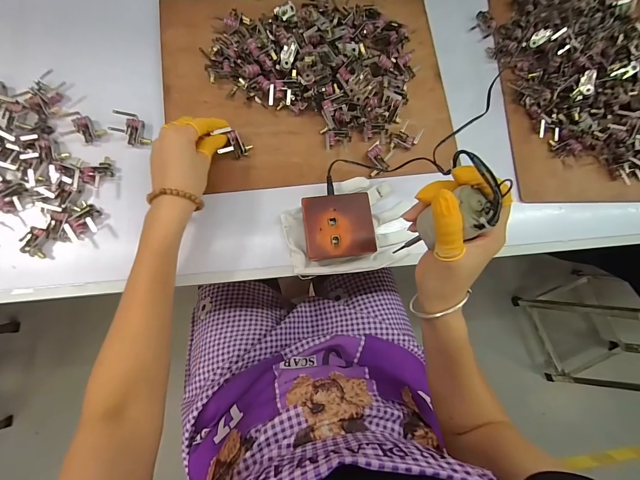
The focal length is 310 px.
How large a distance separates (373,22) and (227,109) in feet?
0.82

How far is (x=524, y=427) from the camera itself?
4.217ft

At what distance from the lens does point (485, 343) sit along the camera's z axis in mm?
1311

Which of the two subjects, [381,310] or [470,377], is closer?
[470,377]

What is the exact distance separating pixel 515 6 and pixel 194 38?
0.50 meters

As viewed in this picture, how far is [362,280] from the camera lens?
21.75 inches

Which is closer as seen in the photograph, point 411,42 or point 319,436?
point 319,436

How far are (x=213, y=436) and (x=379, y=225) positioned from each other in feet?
1.17

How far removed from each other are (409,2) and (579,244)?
0.44 m

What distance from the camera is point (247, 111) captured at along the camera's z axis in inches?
16.46

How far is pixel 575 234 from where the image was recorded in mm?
422

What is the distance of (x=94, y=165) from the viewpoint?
386 millimetres

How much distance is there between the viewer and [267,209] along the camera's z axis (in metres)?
0.40

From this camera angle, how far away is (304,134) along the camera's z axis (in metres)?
0.42

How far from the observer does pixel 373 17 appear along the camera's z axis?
448mm

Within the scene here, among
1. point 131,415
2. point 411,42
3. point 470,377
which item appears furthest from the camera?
point 411,42

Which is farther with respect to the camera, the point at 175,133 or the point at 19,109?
the point at 19,109

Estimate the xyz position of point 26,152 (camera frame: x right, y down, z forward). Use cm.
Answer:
(-35.4, -10.6, 36.9)

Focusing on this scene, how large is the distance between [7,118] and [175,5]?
0.26m

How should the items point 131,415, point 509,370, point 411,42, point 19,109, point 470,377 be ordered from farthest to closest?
point 509,370
point 411,42
point 19,109
point 470,377
point 131,415

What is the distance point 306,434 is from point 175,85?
1.495 feet

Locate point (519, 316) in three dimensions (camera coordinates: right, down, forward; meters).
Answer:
(0.764, 0.294, 1.170)

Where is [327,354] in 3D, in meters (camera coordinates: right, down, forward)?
(0.011, 0.171, 0.455)
